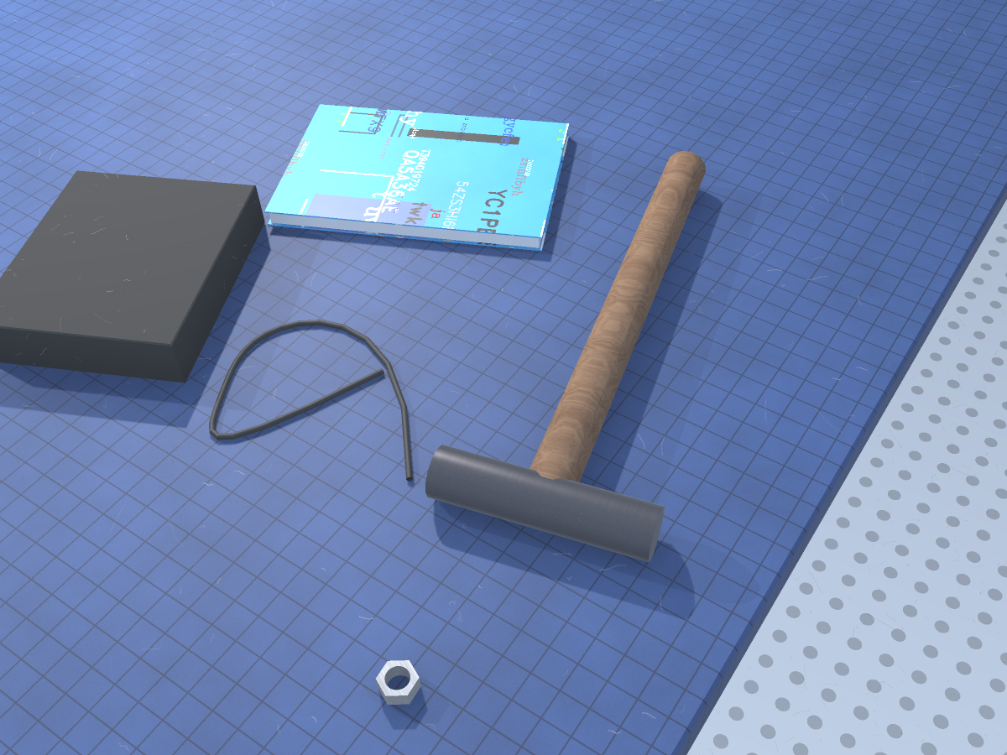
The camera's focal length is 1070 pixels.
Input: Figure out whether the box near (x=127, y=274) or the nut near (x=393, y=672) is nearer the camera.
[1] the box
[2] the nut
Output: 2
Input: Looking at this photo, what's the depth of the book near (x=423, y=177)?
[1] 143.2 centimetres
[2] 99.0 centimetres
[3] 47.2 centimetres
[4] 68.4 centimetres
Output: 4
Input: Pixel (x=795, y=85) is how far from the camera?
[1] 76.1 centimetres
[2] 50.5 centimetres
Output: 1
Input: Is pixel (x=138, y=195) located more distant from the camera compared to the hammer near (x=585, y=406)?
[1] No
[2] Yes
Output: 2
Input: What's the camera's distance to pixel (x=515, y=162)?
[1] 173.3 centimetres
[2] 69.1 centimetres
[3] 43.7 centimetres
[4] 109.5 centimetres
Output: 2
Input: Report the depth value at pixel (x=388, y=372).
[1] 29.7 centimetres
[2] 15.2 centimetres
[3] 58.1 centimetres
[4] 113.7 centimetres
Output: 3
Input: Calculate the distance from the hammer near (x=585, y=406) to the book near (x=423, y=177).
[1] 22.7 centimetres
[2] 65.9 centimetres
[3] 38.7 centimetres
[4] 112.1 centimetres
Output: 1
